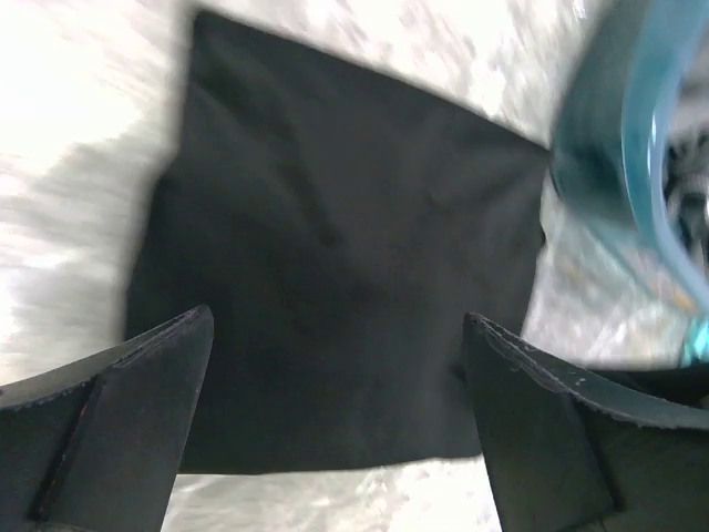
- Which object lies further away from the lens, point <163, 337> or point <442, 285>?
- Between point <163, 337> and point <442, 285>, the greater distance from the camera belongs to point <442, 285>.
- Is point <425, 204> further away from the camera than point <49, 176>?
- yes
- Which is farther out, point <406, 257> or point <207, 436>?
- Of point <406, 257> and point <207, 436>, the camera is farther from point <406, 257>.
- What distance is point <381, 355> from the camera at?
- Measured from the camera, point <381, 355> is 24.8 cm away.
